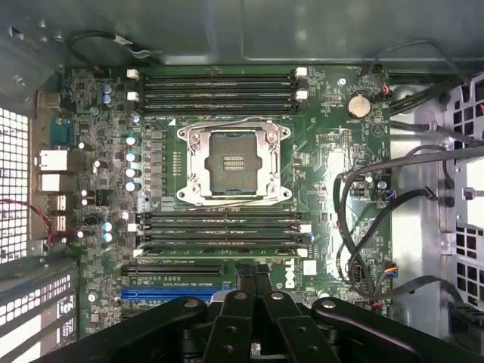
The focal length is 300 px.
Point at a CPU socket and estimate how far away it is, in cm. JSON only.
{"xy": [232, 155], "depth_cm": 27.0}
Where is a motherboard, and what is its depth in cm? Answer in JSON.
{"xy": [202, 177], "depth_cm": 26.6}
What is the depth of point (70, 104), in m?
0.268
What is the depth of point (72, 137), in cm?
27.4
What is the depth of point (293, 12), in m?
0.199
